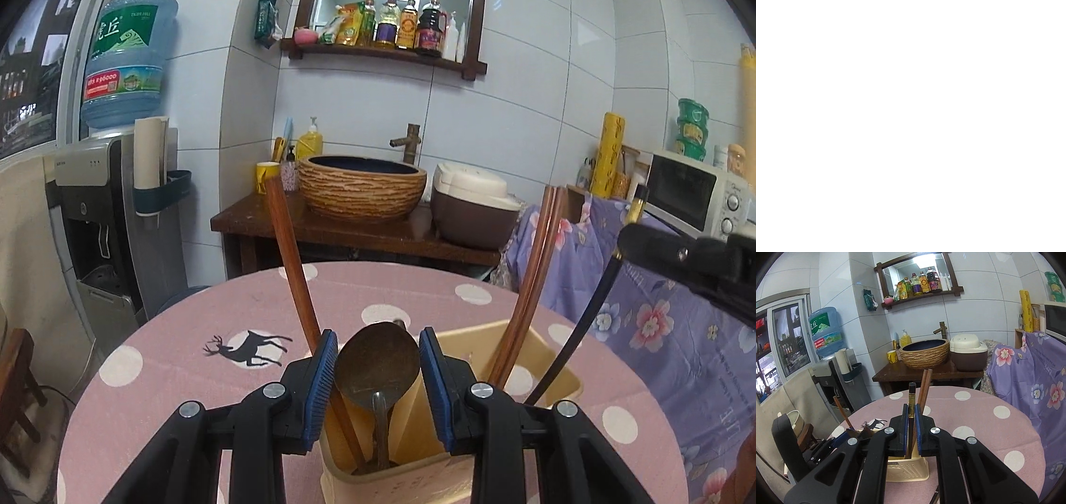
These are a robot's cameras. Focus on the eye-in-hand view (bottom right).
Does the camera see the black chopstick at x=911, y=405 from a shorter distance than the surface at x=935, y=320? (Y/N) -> Y
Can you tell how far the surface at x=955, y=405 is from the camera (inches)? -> 17.2 in
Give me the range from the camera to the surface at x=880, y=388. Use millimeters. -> 1005 mm
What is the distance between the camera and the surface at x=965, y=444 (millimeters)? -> 62 mm
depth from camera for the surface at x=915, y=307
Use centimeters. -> 97.2 cm
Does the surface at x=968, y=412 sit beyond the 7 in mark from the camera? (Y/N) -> Y
